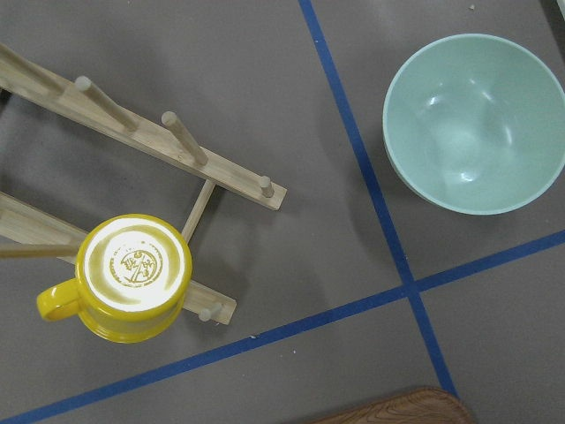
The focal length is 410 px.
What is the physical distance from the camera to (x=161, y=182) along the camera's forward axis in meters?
0.353

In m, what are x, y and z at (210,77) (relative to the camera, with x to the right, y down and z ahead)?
(-0.064, -0.121, 0.363)

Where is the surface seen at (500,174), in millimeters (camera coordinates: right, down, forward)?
(169, -30, 317)

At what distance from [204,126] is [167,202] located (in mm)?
73

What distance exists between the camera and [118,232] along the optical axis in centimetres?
24.8

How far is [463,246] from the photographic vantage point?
34.0 cm

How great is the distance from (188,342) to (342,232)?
157 millimetres

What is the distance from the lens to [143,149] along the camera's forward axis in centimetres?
32.4

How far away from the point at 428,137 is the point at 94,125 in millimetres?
266

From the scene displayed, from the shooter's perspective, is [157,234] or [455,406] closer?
[157,234]

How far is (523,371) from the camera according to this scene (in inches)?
12.97

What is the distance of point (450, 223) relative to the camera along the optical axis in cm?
34.2

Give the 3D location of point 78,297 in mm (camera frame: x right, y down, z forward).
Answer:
(-122, 50, 245)

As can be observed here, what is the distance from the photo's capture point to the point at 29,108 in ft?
1.197

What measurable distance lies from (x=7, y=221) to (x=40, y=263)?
71mm

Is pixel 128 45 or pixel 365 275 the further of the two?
pixel 128 45

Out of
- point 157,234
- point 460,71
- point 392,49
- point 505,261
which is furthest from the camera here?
point 392,49

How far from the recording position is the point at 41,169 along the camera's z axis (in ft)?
1.175

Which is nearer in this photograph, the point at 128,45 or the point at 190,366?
the point at 190,366

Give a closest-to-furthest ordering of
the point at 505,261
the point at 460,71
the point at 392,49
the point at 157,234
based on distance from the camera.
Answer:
the point at 157,234 < the point at 460,71 < the point at 505,261 < the point at 392,49

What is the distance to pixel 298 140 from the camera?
0.354 m

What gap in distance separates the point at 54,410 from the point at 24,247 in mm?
174

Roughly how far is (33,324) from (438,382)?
1.118ft
